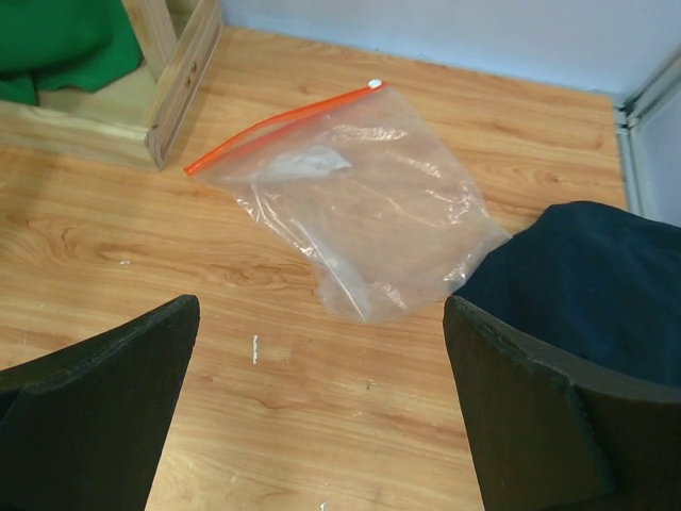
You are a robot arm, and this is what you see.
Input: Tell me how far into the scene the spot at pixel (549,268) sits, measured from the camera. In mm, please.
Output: 368 mm.
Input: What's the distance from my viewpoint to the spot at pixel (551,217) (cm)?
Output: 41.3 cm.
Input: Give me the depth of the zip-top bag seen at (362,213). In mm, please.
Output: 445 mm.
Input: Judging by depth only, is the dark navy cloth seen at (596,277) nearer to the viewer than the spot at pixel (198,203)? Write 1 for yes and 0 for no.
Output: 1
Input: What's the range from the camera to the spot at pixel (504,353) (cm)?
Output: 9.7 cm.
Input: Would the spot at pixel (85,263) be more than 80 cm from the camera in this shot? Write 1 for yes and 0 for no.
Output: 0
